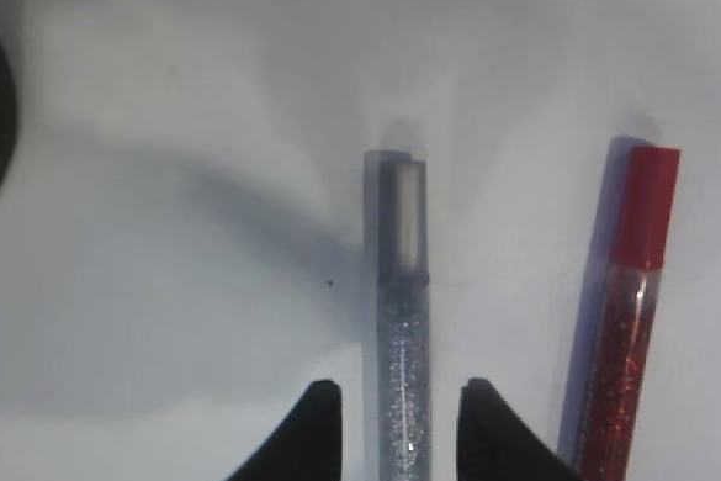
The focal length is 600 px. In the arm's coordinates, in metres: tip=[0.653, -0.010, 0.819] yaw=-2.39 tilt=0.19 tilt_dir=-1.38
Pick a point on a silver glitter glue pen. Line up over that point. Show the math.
Silver glitter glue pen: at (402, 392)
Spot straight below the gripper: (382, 348)
Offset right in the picture ≈ 0.005 m
Offset up in the picture ≈ -0.013 m
Picture right, in the arm's axes = (cos(yaw), sin(yaw)) = (cos(-2.39), sin(-2.39)) = (-0.731, -0.683)
Picture up, in the arm's axes = (-sin(yaw), cos(yaw)) = (0.683, -0.731)
Move = offset right × picture right + offset up × picture up = 0.005 × (-0.731, -0.683) + (-0.013) × (0.683, -0.731) = (-0.013, 0.006) m
Goal = tip + move = (0.653, -0.010) + (-0.013, 0.006) = (0.640, -0.004) m
Distance to move = √((-0.013)² + 0.006²) = 0.014 m
Lined up already (within 0.02 m)? 0.014 < 0.02, so yes
